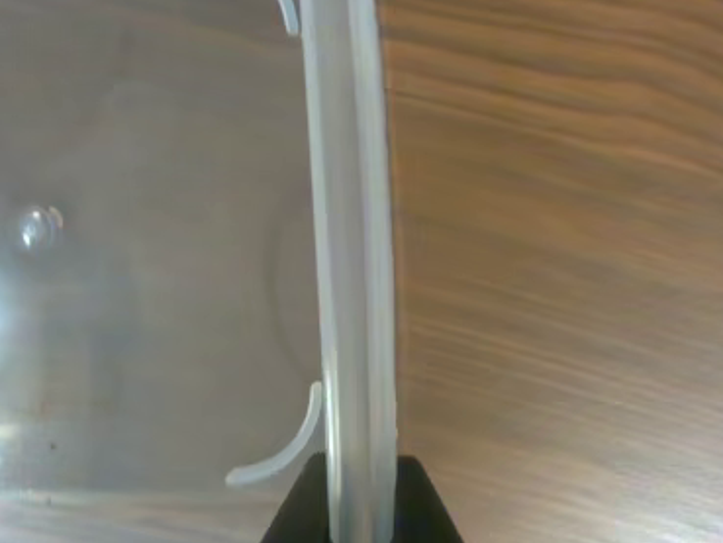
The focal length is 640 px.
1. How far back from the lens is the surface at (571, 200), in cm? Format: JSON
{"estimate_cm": 16.1}
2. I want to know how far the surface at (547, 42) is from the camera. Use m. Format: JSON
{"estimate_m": 0.155}
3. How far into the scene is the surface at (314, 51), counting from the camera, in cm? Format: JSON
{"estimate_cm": 16.1}
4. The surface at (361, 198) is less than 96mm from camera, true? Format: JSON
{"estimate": false}
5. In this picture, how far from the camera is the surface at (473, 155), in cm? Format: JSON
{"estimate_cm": 16.1}
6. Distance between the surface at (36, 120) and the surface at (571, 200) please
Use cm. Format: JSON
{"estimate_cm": 14.3}
